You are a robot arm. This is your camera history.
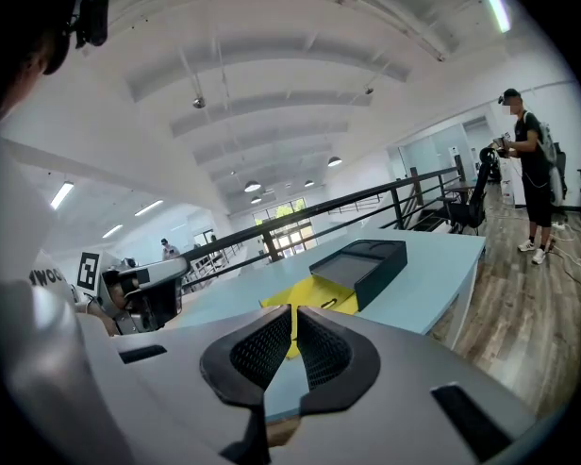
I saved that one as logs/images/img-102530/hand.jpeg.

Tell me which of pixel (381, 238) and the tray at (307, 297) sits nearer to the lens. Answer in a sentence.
Of pixel (381, 238) and the tray at (307, 297), the camera is closer to the tray at (307, 297).
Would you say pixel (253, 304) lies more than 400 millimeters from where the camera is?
yes
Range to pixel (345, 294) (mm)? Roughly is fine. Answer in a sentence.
The camera is separated from pixel (345, 294) by 352 millimeters.
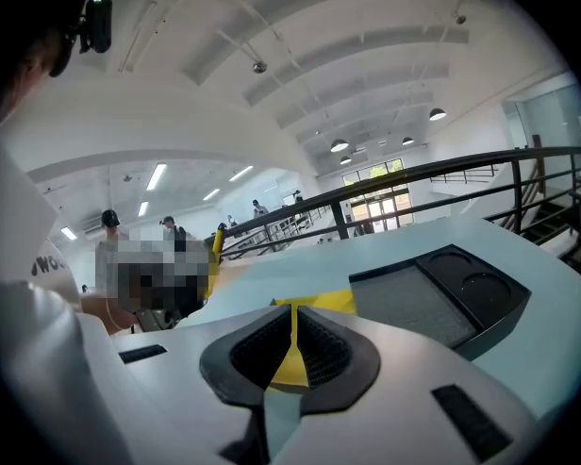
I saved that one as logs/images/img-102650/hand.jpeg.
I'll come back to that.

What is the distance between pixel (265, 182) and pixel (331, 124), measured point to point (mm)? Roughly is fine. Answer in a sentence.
Pixel (265, 182) and pixel (331, 124) are 3008 millimeters apart.
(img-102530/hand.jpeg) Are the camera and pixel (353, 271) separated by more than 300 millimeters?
yes
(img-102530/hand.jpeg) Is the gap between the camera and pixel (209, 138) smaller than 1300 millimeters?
no
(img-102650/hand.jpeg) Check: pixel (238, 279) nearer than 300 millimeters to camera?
no
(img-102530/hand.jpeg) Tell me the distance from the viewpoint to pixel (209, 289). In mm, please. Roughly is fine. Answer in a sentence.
Relative to the camera, pixel (209, 289) sits at a depth of 804 millimeters.
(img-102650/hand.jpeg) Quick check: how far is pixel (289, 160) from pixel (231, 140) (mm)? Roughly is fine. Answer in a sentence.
A straight line from pixel (289, 160) to pixel (231, 140) would be 2283 millimeters long.
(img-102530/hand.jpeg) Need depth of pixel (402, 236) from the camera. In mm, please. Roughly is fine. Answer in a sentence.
The photo places pixel (402, 236) at a depth of 588 millimeters.
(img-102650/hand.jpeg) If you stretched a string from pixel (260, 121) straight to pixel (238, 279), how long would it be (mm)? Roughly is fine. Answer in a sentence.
Pixel (260, 121) and pixel (238, 279) sit about 3772 millimeters from each other.
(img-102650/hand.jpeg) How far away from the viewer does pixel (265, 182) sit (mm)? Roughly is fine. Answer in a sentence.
The camera is separated from pixel (265, 182) by 5032 millimeters.
